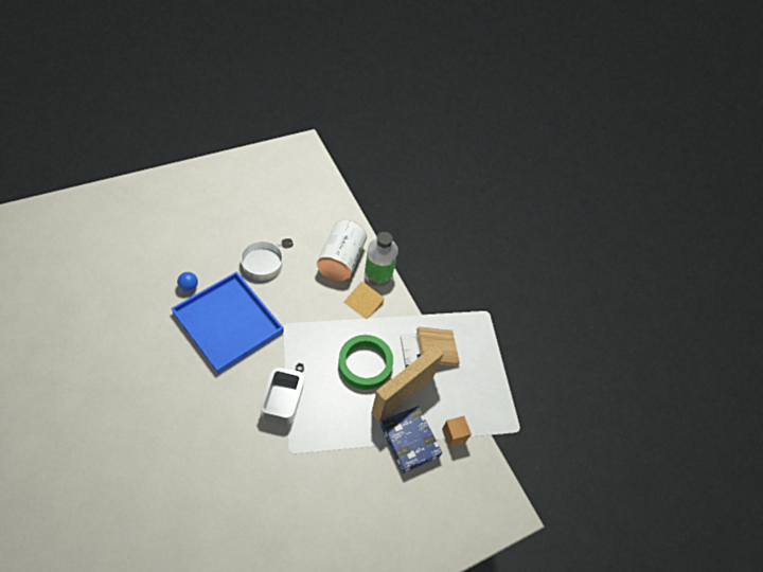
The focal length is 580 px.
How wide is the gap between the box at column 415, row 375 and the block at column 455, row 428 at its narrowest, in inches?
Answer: 3.2 inches.
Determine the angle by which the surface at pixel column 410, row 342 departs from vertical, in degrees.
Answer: 90°.
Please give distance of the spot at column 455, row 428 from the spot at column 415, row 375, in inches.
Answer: 4.6 inches.
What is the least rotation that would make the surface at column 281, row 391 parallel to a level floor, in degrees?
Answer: 0°.
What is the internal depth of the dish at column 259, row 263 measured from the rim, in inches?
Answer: 0.9 inches.
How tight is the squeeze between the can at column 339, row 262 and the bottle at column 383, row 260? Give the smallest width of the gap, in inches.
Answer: 0.6 inches.
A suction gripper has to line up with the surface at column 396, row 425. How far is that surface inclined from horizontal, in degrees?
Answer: 0°.
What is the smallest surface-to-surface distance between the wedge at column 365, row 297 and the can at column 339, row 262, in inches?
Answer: 0.9 inches.
